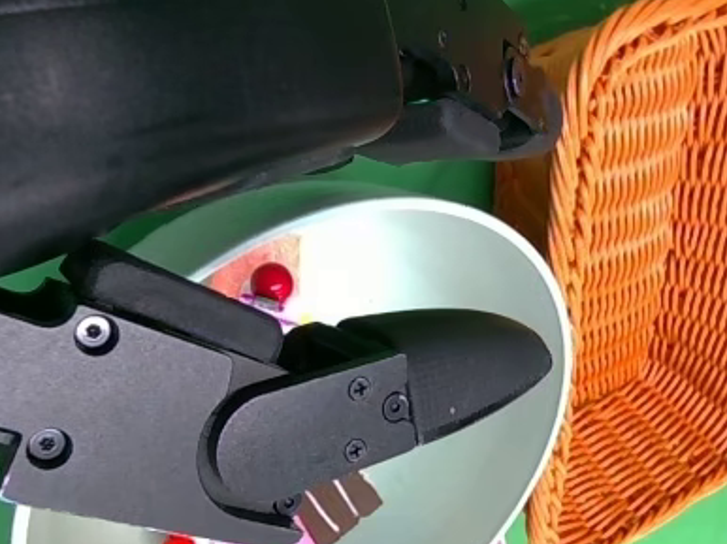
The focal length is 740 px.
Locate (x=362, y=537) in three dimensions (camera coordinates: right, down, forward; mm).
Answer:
(0, 120, 328)

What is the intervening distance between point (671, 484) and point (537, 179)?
221mm

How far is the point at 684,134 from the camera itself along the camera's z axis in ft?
1.267

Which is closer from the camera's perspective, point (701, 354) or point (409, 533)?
point (409, 533)

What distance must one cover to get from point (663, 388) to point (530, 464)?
19.0cm

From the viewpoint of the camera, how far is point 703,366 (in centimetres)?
43.4

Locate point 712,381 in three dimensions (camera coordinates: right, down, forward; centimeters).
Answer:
(21.2, 6.6, 43.1)

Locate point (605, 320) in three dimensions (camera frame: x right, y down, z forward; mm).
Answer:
(139, 28, 414)

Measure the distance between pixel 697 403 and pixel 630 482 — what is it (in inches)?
2.90

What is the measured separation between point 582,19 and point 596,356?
0.188 metres

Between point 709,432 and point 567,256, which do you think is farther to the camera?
point 709,432

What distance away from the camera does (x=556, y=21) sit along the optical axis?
0.329 metres

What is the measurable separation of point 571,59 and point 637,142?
0.125m

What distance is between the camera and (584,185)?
26.0 cm

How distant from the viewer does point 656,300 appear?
1.425 ft

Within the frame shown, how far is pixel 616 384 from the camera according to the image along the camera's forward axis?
446 millimetres

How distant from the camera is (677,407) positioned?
1.446 feet

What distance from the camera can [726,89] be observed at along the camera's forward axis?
0.367 m

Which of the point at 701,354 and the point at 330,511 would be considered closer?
the point at 330,511

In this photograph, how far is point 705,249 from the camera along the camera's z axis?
407mm

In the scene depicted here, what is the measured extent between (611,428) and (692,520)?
26.6cm
